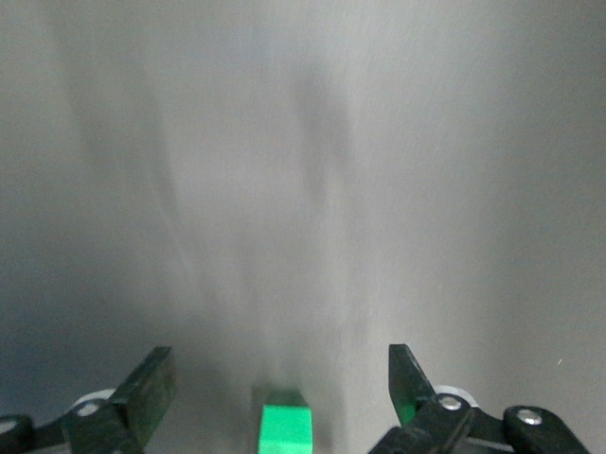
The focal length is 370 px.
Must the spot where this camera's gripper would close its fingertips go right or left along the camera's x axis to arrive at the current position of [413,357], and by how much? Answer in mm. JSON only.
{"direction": "right", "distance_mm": 50}

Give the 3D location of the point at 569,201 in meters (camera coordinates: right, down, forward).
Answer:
(0.171, -0.019, 0.236)

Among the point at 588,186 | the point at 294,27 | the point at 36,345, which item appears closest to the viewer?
the point at 294,27

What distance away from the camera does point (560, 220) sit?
0.239 m

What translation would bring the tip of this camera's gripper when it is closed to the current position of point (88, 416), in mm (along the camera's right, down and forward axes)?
(-50, -10, -63)

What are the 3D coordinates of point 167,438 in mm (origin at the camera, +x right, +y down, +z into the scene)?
(-105, 157, 276)

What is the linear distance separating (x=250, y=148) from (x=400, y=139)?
0.093 m

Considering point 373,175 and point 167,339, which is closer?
point 373,175

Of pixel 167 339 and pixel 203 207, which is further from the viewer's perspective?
pixel 167 339

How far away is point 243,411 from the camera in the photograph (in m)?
0.271

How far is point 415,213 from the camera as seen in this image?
0.784 feet

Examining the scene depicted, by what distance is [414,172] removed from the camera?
233mm

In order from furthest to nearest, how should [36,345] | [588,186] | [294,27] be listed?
[36,345] > [588,186] > [294,27]

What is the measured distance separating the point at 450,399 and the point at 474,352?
0.179 meters

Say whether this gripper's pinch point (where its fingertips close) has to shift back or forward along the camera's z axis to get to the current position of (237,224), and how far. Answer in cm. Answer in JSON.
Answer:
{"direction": "forward", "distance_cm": 7.5}

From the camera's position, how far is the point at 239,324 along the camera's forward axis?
0.255 metres

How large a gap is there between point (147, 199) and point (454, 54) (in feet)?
0.683

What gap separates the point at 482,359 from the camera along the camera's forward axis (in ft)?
0.862

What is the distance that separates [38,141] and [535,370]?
0.369 m

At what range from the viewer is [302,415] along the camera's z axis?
0.265m

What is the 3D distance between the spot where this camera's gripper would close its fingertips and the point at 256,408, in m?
0.129

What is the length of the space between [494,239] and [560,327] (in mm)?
84

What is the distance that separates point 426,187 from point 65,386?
29.1 cm

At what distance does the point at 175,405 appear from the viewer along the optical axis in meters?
0.270

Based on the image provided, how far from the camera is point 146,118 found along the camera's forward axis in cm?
22.3

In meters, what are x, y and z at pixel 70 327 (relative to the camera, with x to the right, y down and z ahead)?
(-0.165, 0.068, 0.255)

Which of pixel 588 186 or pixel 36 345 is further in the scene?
pixel 36 345
